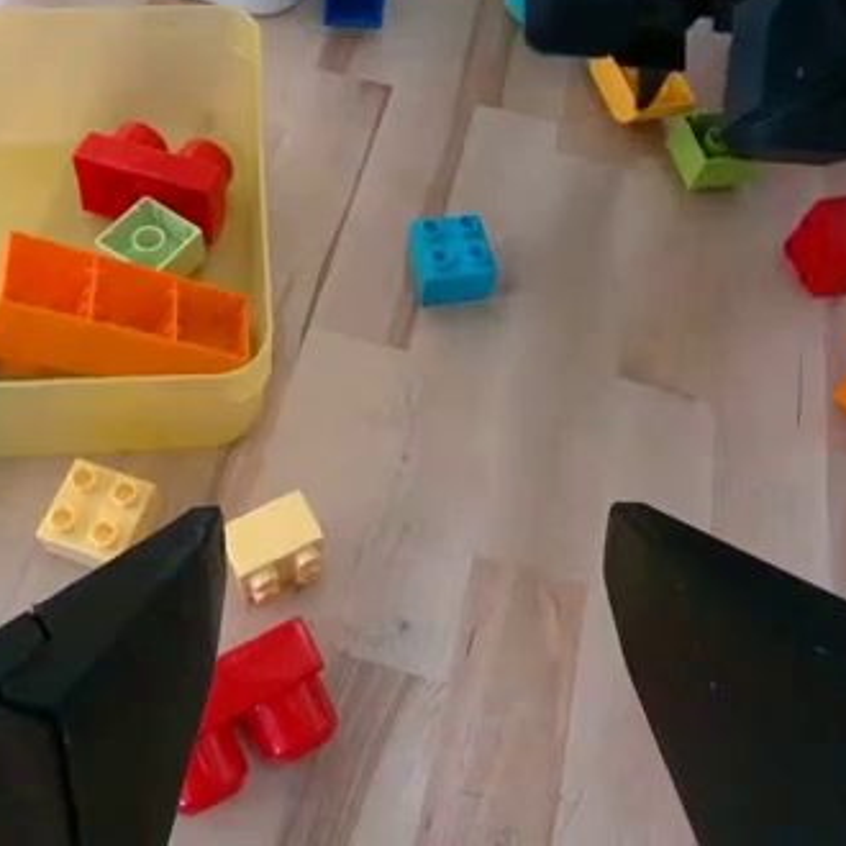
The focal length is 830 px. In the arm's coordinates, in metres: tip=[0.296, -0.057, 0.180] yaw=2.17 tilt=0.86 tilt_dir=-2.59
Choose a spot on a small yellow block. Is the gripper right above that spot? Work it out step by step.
Small yellow block: at (275, 537)
Going straight down, the gripper lands at: (346, 729)
Gap right in the image ≈ -0.027 m
Gap up in the image ≈ 0.057 m
Image right, in the arm's axes = (cos(yaw), sin(yaw)) = (cos(2.17), sin(2.17)) = (-0.564, 0.826)
Image up, in the arm's axes = (-sin(yaw), cos(yaw)) = (-0.826, -0.564)
Move = gap right × image right + gap up × image up = -0.027 × (-0.564, 0.826) + 0.057 × (-0.826, -0.564) = (-0.032, -0.054) m
New position = tip + move = (0.296, -0.057) + (-0.032, -0.054) = (0.264, -0.111) m
Distance to move = √((-0.032)² + (-0.054)²) = 0.063 m
Lined up (within 0.02 m)? 0.063 ≥ 0.02, so no
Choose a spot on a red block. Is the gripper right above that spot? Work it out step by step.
Red block: at (834, 244)
Going straight down, the gripper lands at: (346, 729)
Gap right in the image ≈ 0.211 m
Gap up in the image ≈ 0.194 m
Image right, in the arm's axes = (cos(yaw), sin(yaw)) = (cos(2.17), sin(2.17)) = (-0.564, 0.826)
Image up, in the arm's axes = (-sin(yaw), cos(yaw)) = (-0.826, -0.564)
Move = gap right × image right + gap up × image up = 0.211 × (-0.564, 0.826) + 0.194 × (-0.826, -0.564) = (-0.279, 0.065) m
New position = tip + move = (0.296, -0.057) + (-0.279, 0.065) = (0.017, 0.008) m
Distance to move = √((-0.279)² + 0.065²) = 0.286 m
Lined up (within 0.02 m)? 0.286 ≥ 0.02, so no
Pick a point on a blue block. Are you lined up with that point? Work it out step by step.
Blue block: at (452, 257)
Going straight down, the gripper lands at: (346, 729)
Gap right in the image ≈ 0.043 m
Gap up in the image ≈ 0.186 m
Image right, in the arm's axes = (cos(yaw), sin(yaw)) = (cos(2.17), sin(2.17)) = (-0.564, 0.826)
Image up, in the arm's axes = (-sin(yaw), cos(yaw)) = (-0.826, -0.564)
Move = gap right × image right + gap up × image up = 0.043 × (-0.564, 0.826) + 0.186 × (-0.826, -0.564) = (-0.178, -0.069) m
New position = tip + move = (0.296, -0.057) + (-0.178, -0.069) = (0.118, -0.126) m
Distance to move = √((-0.178)² + (-0.069)²) = 0.191 m
Lined up (within 0.02 m)? 0.191 ≥ 0.02, so no
